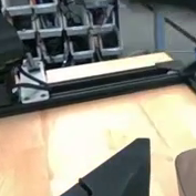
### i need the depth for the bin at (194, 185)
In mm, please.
431

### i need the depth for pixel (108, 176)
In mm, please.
78

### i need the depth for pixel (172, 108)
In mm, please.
666

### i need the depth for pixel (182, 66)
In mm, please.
762

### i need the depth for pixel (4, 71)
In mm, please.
689

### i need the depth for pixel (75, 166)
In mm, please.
552

